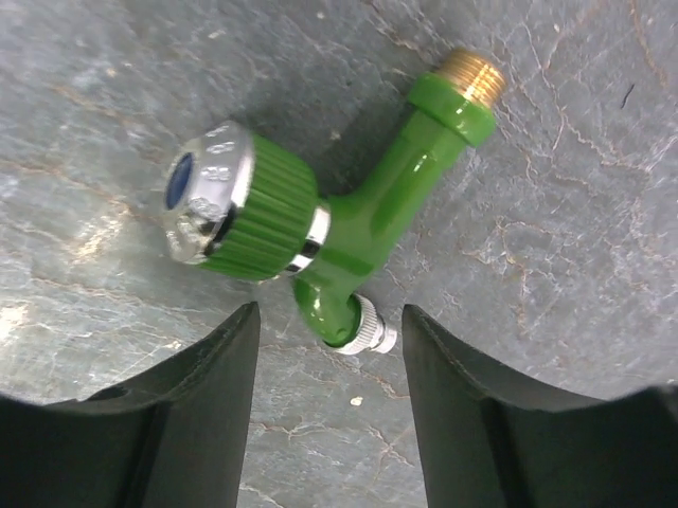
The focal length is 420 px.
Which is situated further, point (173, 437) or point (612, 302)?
point (612, 302)

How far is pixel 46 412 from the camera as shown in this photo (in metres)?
0.042

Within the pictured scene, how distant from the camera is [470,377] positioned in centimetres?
8.3

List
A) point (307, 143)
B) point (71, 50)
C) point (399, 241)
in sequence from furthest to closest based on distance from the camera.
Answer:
1. point (399, 241)
2. point (307, 143)
3. point (71, 50)

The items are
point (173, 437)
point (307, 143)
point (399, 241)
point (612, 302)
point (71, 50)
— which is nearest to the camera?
point (173, 437)

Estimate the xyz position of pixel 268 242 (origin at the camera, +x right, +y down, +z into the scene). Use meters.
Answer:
(-0.017, -0.003, 0.105)

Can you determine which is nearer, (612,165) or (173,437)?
(173,437)

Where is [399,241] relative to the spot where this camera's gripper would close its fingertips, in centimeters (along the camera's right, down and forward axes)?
(2.7, -2.6, 1.4)

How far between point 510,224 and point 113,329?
0.527 feet

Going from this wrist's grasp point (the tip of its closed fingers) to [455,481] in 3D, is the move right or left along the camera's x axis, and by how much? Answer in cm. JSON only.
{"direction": "right", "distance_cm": 2.6}

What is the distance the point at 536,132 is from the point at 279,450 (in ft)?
0.614

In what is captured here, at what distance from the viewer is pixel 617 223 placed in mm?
202

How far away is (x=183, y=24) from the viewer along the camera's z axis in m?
0.103

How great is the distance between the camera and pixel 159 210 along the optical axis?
0.413ft

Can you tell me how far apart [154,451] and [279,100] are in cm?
9.5

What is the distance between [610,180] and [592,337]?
11.4cm

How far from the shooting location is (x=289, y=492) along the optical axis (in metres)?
0.234

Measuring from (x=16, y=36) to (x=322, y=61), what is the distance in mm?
74

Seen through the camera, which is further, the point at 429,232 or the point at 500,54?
the point at 429,232

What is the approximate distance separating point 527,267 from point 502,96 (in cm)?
8.8

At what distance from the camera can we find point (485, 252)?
0.596 feet

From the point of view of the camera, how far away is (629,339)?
0.887 feet

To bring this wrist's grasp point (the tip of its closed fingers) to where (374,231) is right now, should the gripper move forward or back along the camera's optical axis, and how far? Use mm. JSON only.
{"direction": "back", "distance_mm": 21}

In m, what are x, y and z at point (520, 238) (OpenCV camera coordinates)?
(0.082, -0.007, 0.185)

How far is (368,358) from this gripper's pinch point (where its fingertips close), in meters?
0.055

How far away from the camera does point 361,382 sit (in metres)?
0.202

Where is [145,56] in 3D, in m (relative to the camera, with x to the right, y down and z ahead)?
(-0.049, -0.050, 0.104)
